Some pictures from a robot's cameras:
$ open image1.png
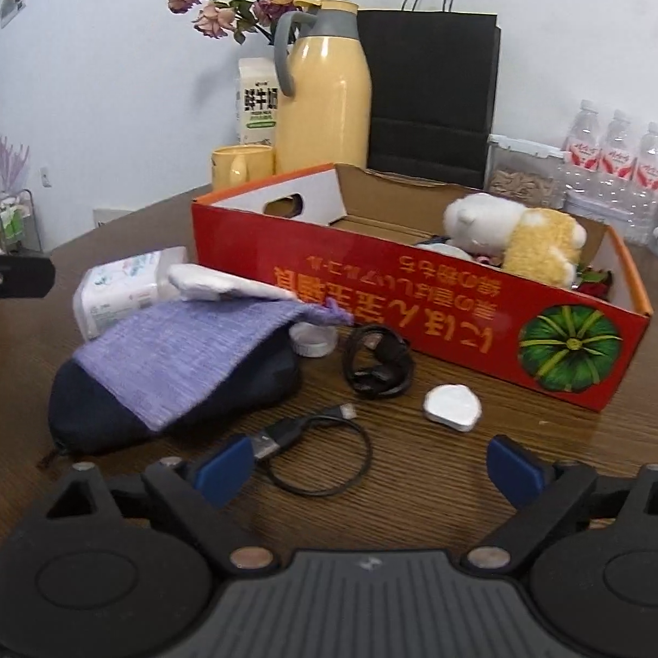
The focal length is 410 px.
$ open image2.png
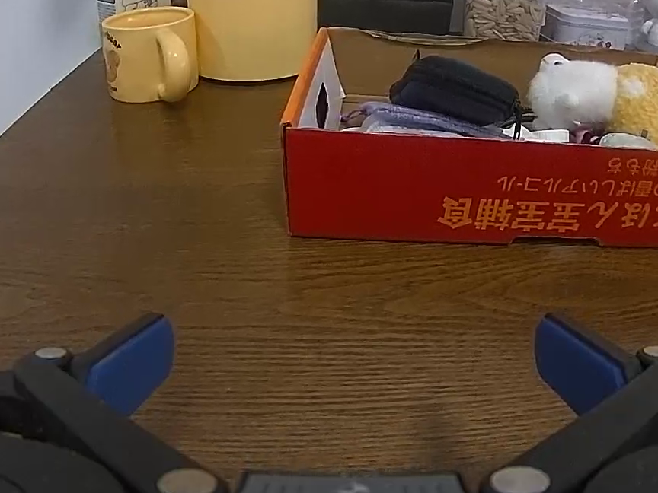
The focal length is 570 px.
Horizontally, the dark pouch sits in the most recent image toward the right.
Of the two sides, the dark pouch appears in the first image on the left.
